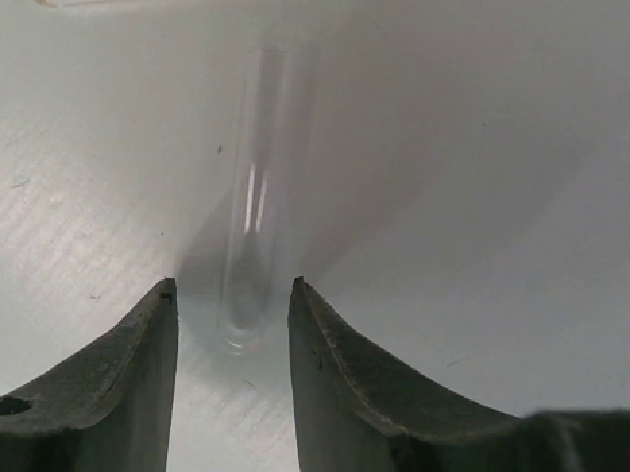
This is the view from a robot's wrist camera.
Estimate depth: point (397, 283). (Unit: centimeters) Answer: 15.5
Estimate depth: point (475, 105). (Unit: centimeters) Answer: 14.6
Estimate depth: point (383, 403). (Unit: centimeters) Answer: 7.7
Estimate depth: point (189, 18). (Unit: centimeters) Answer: 13.7
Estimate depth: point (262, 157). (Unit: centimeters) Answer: 14.5
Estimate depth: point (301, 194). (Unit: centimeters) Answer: 14.8
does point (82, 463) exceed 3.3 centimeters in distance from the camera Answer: yes
